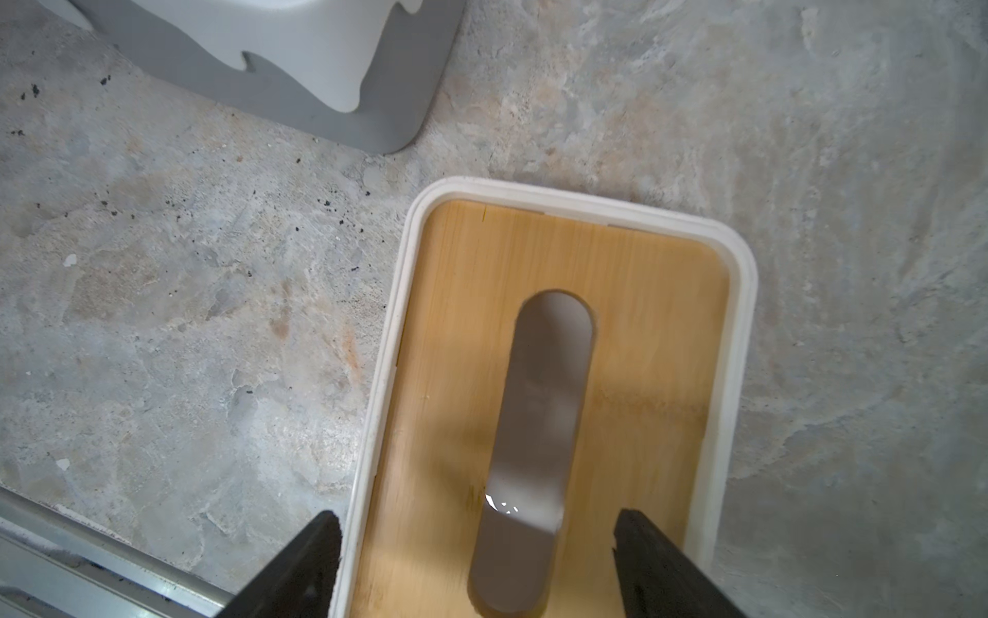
Input: Left/right offset of the bamboo-tan slotted lid at (635,331) with respect to the end effector (cm)?
Output: right: 5.7 cm
Input: How far in front of the end effector tip, along its axis, is the bamboo-tan slotted lid at (635,331) (cm)?
Output: approx. 5.2 cm
Input: Which vertical way does the arm shift, in its camera's picture, to aim straight at the bamboo-tan slotted lid at (635,331)?
Output: up
